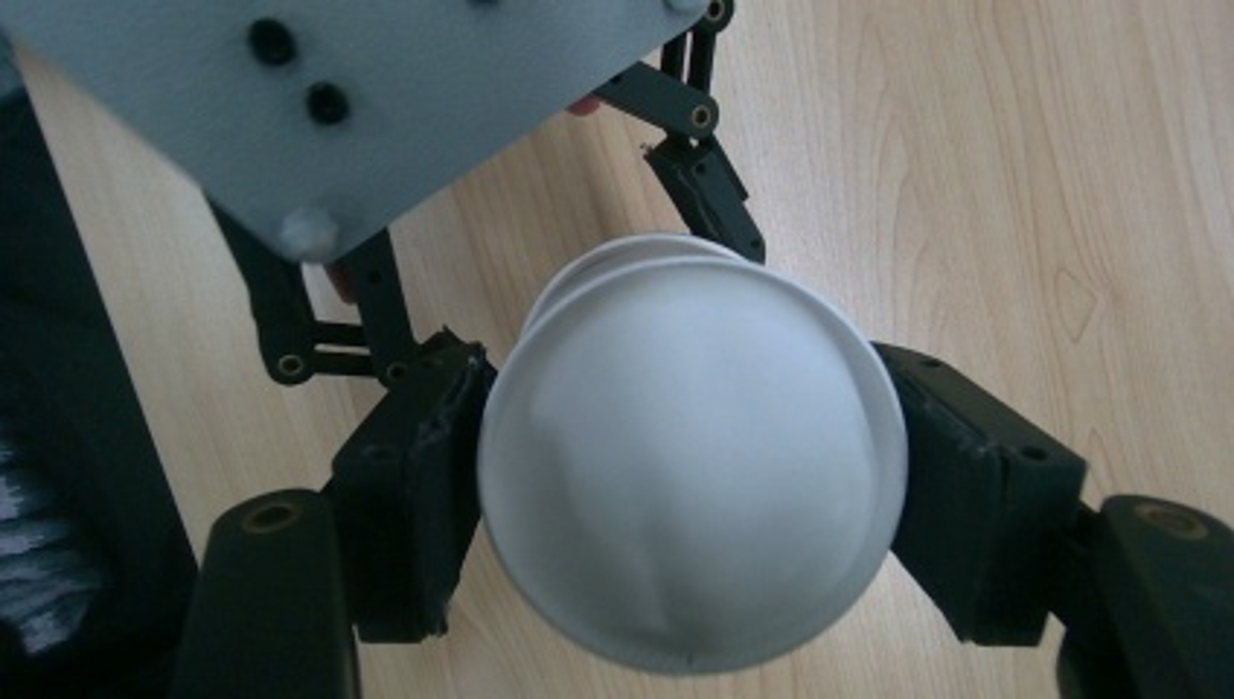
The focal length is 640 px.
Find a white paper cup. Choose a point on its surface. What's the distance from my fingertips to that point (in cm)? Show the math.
Where the fingertips would meet: pixel (665, 385), depth: about 11.2 cm
White paper cup: pixel (697, 444), depth: about 7.8 cm
Forward = object depth - fingertip depth = 7.8 - 11.2 = -3.4 cm
Right of the fingertips: about 0.1 cm
Down from the fingertips: about 0.5 cm
Straight-line distance = sqrt(forward^2 + right^2 + down^2) = sqrt((-3.4)^2 + 0.1^2 + 0.5^2) = 3.4 cm
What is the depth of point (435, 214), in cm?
25.7
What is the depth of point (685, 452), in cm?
7.8
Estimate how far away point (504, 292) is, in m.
0.259
